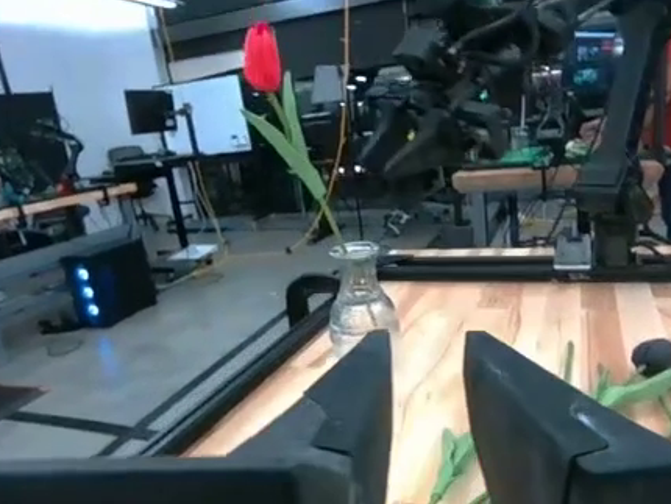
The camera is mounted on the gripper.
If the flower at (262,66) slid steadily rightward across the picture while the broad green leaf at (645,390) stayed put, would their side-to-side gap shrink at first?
yes
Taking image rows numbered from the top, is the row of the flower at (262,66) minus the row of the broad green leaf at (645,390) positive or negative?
negative
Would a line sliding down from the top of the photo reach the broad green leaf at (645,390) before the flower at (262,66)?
no
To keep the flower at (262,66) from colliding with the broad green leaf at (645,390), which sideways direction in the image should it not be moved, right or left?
right
